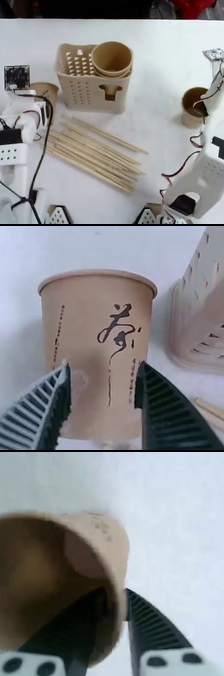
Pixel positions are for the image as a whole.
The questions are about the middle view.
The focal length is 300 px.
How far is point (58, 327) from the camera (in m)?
0.147
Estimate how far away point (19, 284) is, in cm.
24.0
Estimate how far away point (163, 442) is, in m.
0.082
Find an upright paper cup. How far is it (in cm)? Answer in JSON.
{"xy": [96, 337], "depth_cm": 13.8}
